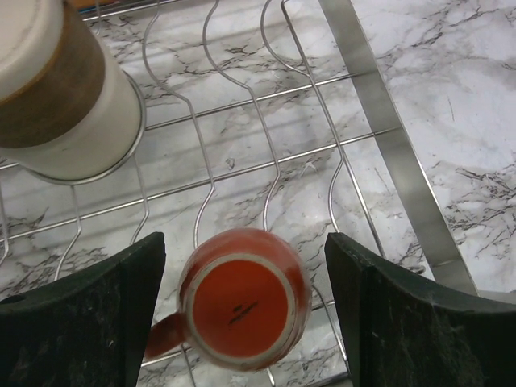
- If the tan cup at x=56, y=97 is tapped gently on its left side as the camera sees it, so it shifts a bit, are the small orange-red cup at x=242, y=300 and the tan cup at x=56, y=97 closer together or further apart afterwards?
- closer together
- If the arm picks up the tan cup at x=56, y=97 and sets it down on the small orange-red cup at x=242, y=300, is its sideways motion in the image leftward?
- no
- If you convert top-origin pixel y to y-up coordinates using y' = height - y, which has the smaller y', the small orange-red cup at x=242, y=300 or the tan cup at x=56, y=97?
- the small orange-red cup
